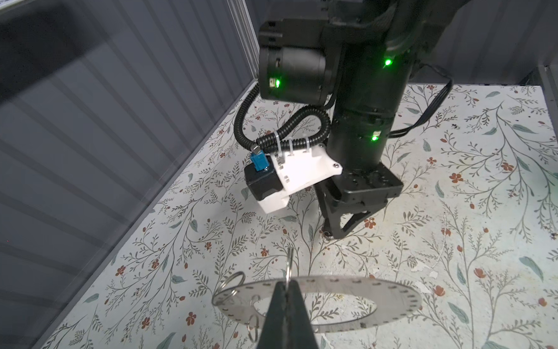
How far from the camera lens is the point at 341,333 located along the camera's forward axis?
0.901 feet

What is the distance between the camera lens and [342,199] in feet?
0.661

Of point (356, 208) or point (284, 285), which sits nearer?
point (284, 285)

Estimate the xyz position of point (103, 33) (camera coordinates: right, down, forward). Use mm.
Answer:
(-322, -242, 399)

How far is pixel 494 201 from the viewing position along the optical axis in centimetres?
31.1

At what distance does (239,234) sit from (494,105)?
0.554m

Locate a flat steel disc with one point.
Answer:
(392, 306)

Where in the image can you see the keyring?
(288, 266)

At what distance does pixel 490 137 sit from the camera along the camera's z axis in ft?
1.218

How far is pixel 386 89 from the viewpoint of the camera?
16.6 centimetres

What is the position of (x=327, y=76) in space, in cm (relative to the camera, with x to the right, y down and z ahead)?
(3.9, -7.3, 16.8)

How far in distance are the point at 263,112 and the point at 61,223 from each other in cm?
48.1

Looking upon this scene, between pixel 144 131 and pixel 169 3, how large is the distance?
275 mm

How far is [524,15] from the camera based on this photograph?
395mm

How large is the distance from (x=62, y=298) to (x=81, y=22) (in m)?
0.477

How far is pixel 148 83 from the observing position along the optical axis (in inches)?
19.08

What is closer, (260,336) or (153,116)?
(260,336)

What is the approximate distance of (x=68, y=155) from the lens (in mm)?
394

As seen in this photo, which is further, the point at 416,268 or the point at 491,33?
the point at 491,33
